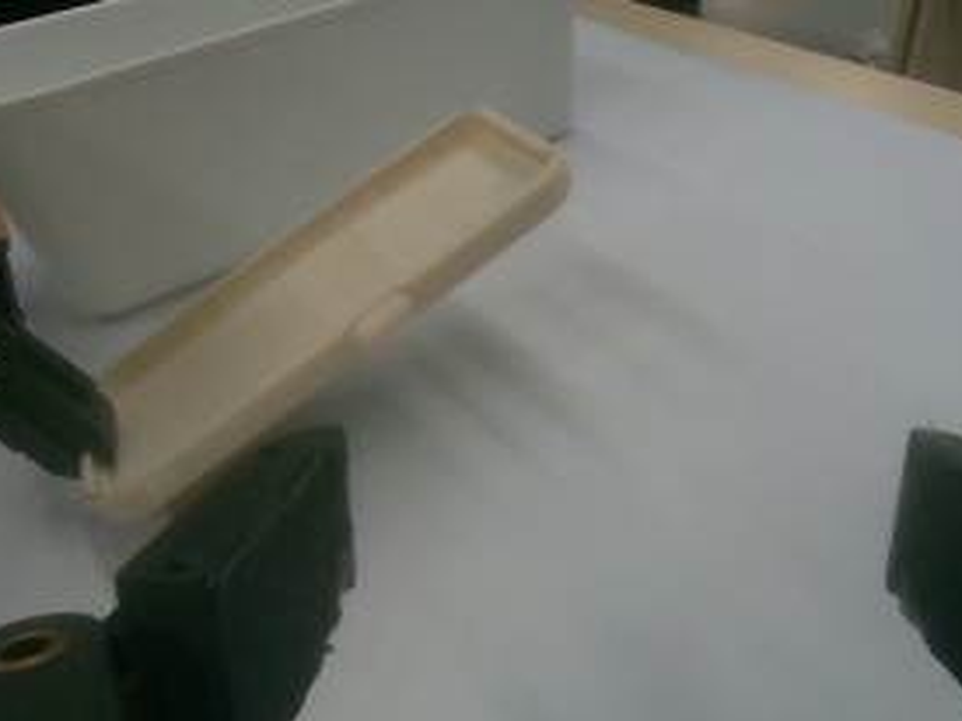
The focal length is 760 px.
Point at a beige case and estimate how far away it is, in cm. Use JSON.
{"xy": [299, 313], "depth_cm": 25.9}
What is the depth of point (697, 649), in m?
0.196
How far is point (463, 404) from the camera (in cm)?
26.9
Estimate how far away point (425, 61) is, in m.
0.337
